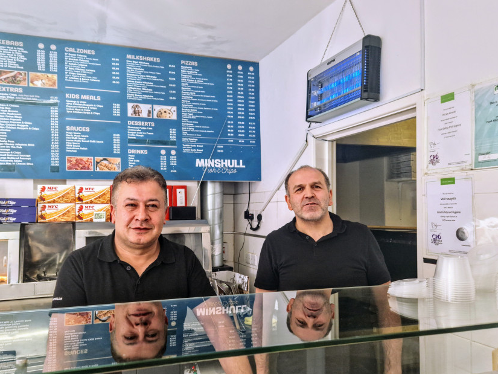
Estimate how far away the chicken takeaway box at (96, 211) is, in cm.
294.5
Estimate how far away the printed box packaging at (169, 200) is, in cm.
329.9
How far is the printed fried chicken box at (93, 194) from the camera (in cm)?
300.4
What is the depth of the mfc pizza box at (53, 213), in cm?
285.4
